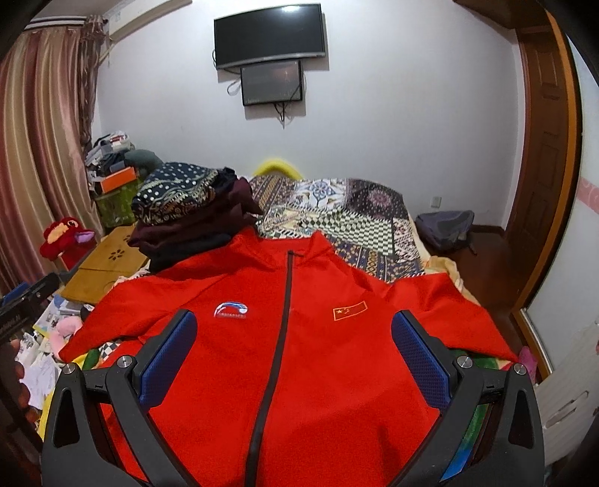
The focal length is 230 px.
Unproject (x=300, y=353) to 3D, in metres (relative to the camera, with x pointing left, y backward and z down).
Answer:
(-0.011, -0.283, 0.139)

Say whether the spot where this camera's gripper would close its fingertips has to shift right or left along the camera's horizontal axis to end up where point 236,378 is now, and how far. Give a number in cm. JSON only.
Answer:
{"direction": "left", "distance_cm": 7.0}

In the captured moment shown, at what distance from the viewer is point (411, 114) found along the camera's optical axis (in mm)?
1232

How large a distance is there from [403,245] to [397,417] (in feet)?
1.777

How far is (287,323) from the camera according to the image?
14.42 inches

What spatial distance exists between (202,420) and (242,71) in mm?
1649

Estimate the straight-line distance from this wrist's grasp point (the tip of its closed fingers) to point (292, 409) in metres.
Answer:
0.137

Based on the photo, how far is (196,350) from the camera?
0.982ft

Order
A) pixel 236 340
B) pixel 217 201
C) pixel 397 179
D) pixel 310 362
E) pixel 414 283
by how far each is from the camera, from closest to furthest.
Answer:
pixel 310 362
pixel 236 340
pixel 414 283
pixel 217 201
pixel 397 179

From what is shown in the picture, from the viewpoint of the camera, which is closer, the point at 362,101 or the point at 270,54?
the point at 270,54

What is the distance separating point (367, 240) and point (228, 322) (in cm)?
45.4

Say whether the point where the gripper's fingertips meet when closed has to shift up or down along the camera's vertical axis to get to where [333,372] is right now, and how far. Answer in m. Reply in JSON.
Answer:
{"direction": "down", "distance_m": 0.106}

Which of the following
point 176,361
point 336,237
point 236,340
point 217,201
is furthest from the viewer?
point 336,237

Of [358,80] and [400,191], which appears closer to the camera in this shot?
[358,80]

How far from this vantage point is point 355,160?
1480mm

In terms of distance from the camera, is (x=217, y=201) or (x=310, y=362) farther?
(x=217, y=201)

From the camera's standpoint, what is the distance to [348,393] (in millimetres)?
200

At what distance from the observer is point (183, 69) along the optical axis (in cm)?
116.9

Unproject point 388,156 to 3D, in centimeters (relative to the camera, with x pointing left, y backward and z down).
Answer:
(-67.5, -142.7, -64.1)

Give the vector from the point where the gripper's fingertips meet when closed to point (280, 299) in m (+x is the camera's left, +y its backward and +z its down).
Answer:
(0.022, -0.298, 0.059)

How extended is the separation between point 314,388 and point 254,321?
18.0cm

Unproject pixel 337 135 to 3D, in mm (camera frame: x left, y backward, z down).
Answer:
(-301, -1398, -757)

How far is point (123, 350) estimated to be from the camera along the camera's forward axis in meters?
0.296

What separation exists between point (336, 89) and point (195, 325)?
158.2 centimetres

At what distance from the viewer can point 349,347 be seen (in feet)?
0.894

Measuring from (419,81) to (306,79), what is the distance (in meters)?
0.784

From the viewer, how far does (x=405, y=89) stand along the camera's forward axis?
1.141 metres
